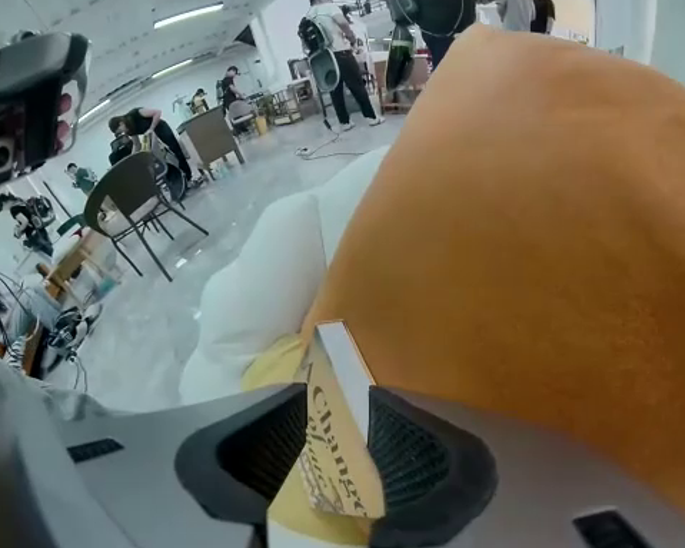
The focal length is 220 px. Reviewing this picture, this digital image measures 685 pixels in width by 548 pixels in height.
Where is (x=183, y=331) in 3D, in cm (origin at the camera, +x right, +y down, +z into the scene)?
(-71.3, 25.5, 82.6)

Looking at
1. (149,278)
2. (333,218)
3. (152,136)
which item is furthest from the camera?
(152,136)

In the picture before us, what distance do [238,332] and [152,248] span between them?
1779 mm

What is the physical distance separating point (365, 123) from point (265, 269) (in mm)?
2806

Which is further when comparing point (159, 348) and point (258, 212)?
point (258, 212)

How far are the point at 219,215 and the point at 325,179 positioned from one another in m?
0.847

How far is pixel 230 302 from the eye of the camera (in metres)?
0.404

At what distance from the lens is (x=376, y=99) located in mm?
2600

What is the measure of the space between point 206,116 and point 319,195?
103.71 inches

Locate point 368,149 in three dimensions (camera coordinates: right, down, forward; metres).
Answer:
(0.227, -1.082, 1.748)

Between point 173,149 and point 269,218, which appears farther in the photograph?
point 173,149

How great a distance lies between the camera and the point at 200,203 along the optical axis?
1.812 meters

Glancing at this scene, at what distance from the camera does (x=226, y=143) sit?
2.196 m

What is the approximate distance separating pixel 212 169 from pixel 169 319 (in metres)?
2.143

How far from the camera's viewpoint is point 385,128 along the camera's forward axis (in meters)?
2.158

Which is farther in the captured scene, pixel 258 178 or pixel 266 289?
pixel 258 178

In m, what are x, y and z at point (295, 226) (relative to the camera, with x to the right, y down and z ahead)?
(-0.088, -0.089, 0.398)

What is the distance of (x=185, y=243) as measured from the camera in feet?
4.386

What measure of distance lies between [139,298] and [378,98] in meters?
3.511

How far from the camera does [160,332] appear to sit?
0.846 meters

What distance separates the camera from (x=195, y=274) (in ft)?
3.513

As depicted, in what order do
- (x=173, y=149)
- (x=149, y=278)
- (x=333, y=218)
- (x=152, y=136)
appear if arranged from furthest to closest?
(x=173, y=149), (x=152, y=136), (x=149, y=278), (x=333, y=218)

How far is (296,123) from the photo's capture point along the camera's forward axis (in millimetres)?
3431
